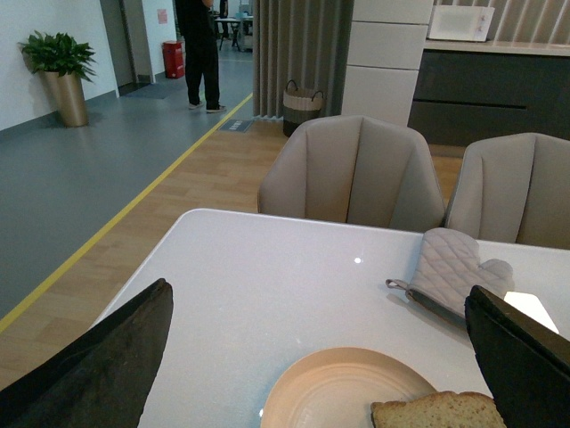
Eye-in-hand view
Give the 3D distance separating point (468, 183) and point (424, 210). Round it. Approximately 12 centimeters
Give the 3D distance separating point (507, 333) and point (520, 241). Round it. Approximately 100 centimeters
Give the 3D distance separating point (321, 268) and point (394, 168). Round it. Approximately 36 centimeters
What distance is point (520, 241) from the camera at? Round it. Approximately 92 centimeters
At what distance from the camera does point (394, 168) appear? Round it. Approximately 87 centimeters
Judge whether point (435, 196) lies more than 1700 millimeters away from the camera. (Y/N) N
